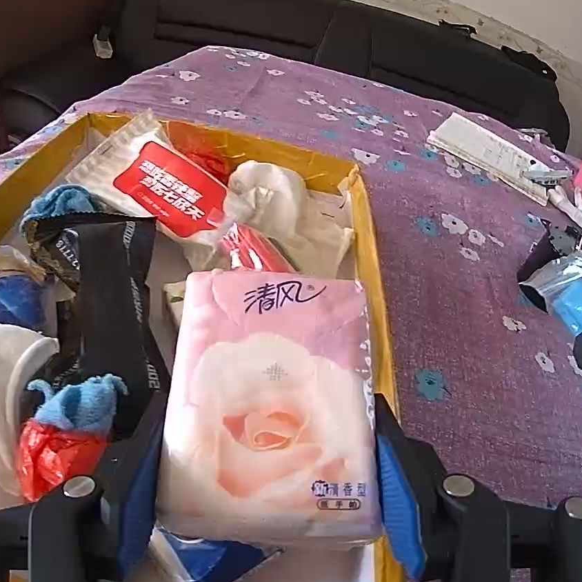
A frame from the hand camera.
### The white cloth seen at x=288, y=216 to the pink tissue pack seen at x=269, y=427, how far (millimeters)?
192 millimeters

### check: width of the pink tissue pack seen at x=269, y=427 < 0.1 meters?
Yes

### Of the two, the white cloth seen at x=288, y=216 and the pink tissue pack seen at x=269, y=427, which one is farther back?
The white cloth

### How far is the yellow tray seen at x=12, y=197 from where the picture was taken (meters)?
0.232 meters

